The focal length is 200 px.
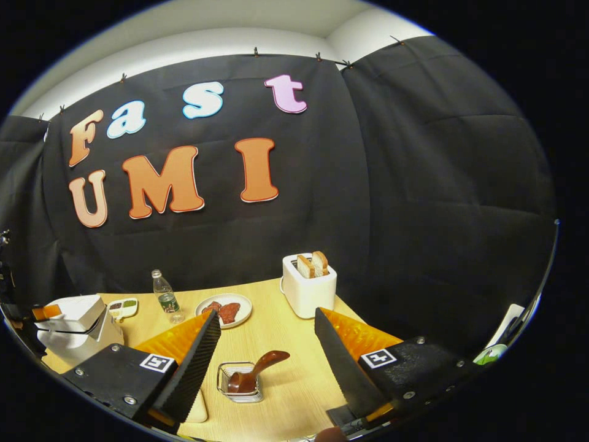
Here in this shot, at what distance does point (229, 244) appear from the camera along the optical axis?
80.8cm

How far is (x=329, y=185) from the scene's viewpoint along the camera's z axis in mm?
889

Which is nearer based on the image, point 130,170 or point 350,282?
point 130,170

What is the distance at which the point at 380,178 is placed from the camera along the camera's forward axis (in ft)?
2.832

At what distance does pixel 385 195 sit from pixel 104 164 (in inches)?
52.24

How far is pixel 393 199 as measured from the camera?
814 mm

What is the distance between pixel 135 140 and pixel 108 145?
164 millimetres

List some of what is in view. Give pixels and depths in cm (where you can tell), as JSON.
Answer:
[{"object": "brown wooden spoon", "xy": [256, 368]}, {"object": "water bottle", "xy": [166, 298]}, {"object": "small dish", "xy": [123, 307], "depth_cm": 49.9}, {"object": "table", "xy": [291, 380]}, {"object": "small wire chopstick holder", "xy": [237, 385]}, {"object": "cooker", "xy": [81, 328]}]

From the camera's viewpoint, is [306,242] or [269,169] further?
[306,242]

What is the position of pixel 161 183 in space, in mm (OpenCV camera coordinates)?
(-538, -183, 663)

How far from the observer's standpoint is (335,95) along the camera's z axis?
81.0cm

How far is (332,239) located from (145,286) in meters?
0.983

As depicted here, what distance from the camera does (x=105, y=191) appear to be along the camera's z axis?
57.4cm

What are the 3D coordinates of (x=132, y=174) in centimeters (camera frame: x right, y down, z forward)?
(-67.8, -23.9, 60.6)

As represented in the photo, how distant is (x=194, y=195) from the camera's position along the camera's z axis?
2.366 feet

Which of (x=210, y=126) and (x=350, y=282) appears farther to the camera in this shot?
(x=350, y=282)

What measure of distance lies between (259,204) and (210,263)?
1.221 ft

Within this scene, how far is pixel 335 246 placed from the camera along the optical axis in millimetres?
952
